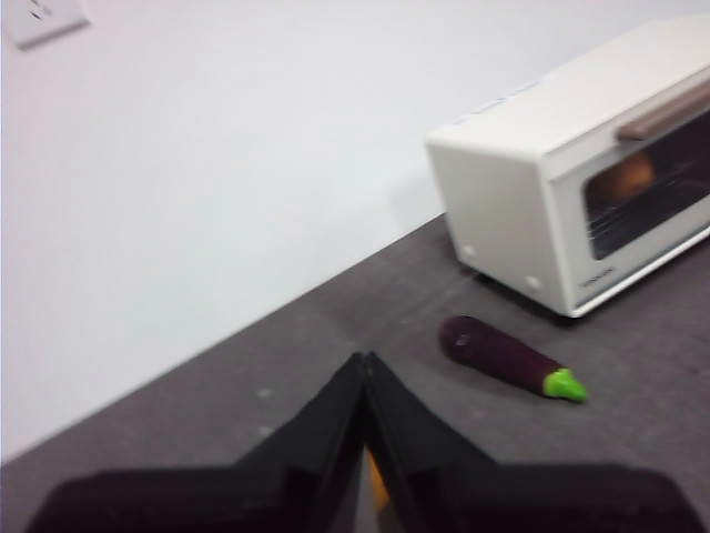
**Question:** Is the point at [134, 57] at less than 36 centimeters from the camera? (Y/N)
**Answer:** N

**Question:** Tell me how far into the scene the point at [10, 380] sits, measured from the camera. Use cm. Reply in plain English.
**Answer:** In camera coordinates, the point at [10, 380] has a depth of 67.5 centimeters.

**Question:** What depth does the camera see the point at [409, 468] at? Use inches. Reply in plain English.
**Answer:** The point at [409, 468] sits 3.0 inches from the camera.

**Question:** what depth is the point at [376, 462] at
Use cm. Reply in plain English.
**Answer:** The camera sees the point at [376, 462] at a depth of 10.5 centimeters.

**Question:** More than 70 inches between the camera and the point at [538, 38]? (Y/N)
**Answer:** N

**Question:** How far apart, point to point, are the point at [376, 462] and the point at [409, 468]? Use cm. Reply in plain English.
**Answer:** The distance from the point at [376, 462] to the point at [409, 468] is 3.1 centimeters.

